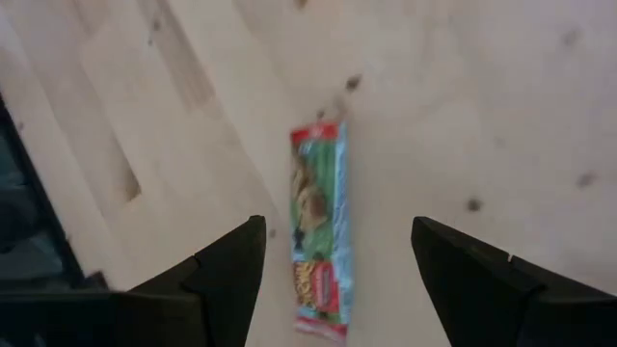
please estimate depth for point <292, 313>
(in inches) It's 8.8 in away.
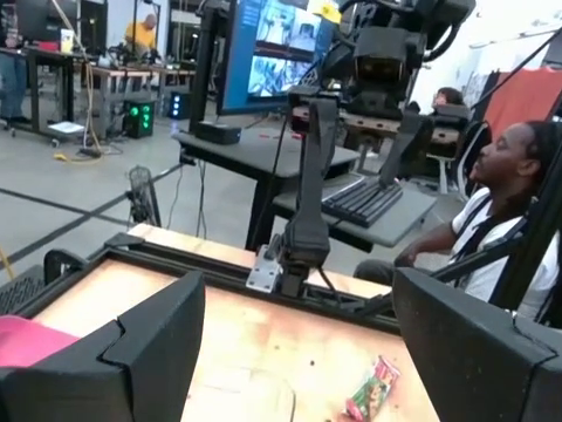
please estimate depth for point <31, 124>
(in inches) It's 158.0 in away.
